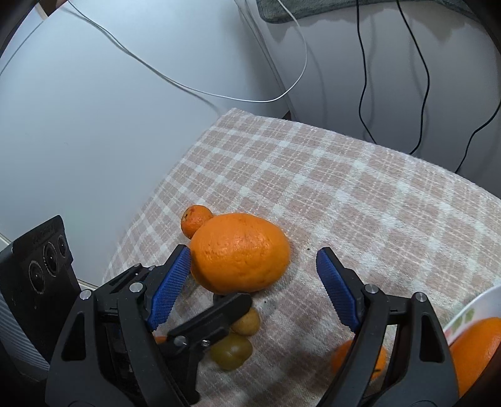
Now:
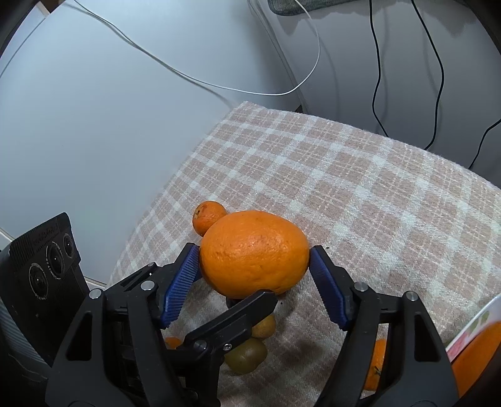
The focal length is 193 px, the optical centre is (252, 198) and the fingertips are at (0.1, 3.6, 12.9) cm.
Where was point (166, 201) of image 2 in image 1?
[156, 205]
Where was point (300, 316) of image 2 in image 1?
[283, 314]
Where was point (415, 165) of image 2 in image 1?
[396, 169]
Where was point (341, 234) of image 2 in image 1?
[321, 236]
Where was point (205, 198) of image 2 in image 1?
[194, 202]
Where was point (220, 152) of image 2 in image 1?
[208, 158]
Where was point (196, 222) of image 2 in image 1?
[184, 225]
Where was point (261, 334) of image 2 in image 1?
[245, 331]
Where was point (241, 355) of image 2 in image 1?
[227, 352]
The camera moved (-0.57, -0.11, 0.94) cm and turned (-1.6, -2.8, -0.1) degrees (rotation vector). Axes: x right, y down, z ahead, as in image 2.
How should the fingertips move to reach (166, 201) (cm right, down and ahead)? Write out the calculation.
Same point in image 1: (156, 205)
Lens distortion: small
With the camera's turn undone = (156, 205) rotated by (1.6, 2.8, 0.1) degrees = (168, 199)
Parallax in x = 168 - 166 = 2 px, too small to triangulate
Depth ≈ 27.8 cm
Right of the camera ≈ -13.2 cm
Down from the camera ≈ 0.5 cm
Offset = (right, down, depth) - fingertips = (-13.2, 0.5, 27.8) - (0.1, 3.6, 12.9) = (-13.3, -3.1, 14.9) cm
Between the fingers? no
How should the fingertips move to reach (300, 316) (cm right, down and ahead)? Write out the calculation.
Same point in image 1: (283, 314)
Lens distortion: too large to triangulate
Depth ≈ 12.3 cm
Right of the camera ≈ 3.7 cm
Down from the camera ≈ 9.0 cm
Offset = (right, down, depth) - fingertips = (3.7, 9.0, 12.3) - (0.1, 3.6, 12.9) = (3.6, 5.4, -0.6) cm
Between the fingers? no
